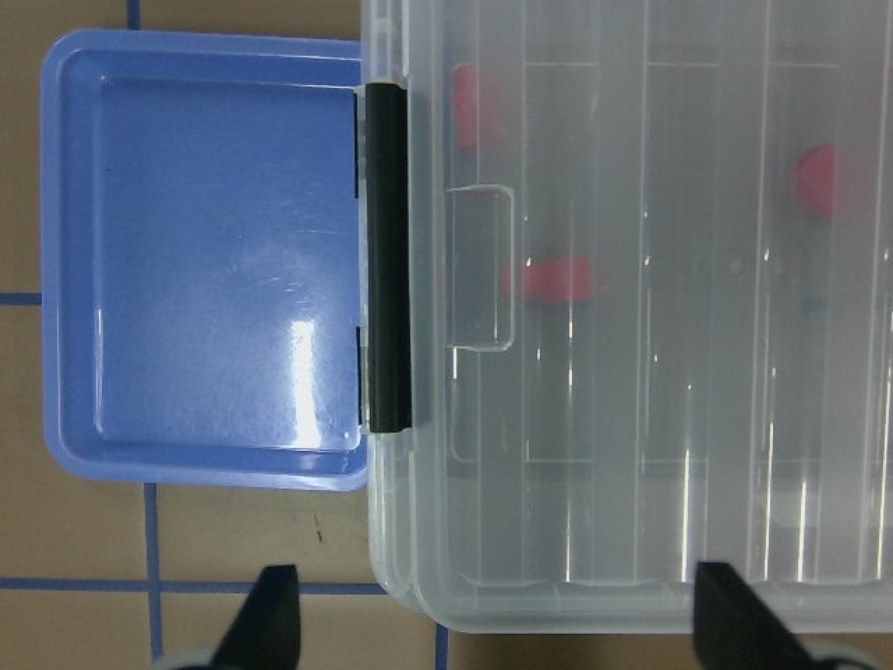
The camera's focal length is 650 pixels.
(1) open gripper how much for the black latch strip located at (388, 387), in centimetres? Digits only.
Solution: 2.0
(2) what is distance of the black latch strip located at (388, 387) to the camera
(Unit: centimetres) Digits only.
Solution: 33.4
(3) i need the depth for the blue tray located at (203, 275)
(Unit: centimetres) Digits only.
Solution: 50.2
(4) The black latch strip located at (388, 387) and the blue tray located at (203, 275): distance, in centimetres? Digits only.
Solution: 24.4
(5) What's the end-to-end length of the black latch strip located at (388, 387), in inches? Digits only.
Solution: 6.9
